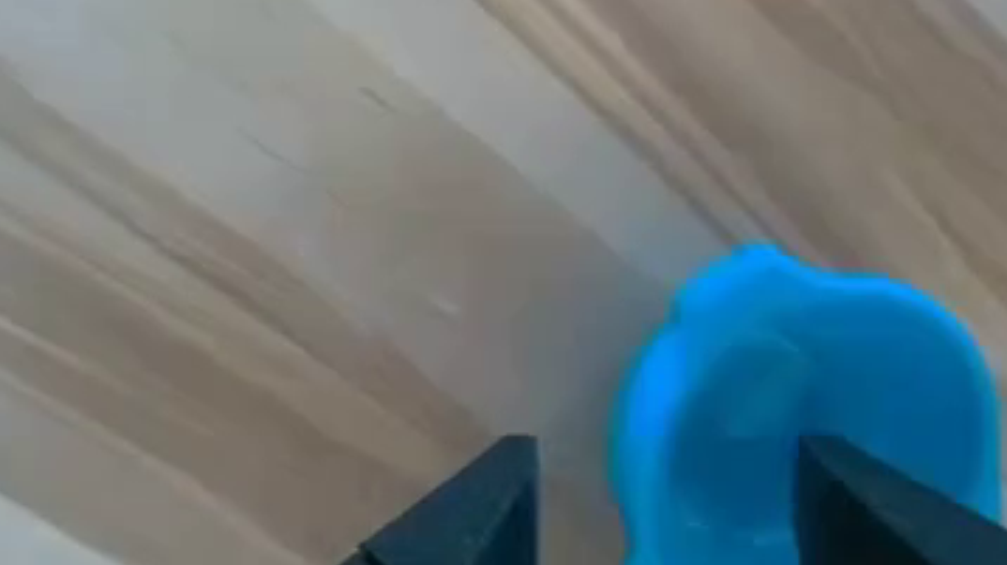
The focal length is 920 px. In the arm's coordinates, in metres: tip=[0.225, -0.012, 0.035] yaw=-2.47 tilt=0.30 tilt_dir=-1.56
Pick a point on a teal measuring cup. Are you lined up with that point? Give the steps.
Teal measuring cup: pixel (727, 431)
Where the gripper would land: (597, 382)
Gap right in the image ~ 0.020 m
Gap up in the image ~ -0.007 m
Image right, in the arm's axes = (cos(yaw), sin(yaw)) = (cos(-2.47), sin(-2.47)) = (-0.783, -0.622)
Image up, in the arm's axes = (-sin(yaw), cos(yaw)) = (0.622, -0.783)
Move = gap right * image right + gap up * image up = 0.020 * (-0.783, -0.622) + (-0.007) * (0.622, -0.783) = (-0.020, -0.007) m
Target = tip + move = (0.225, -0.012) + (-0.020, -0.007) = (0.205, -0.019) m
Length of the move = sqrt((-0.020)**2 + (-0.007)**2) = 0.021 m
Lined up (within 0.02 m)? 0.021 >= 0.02, so no
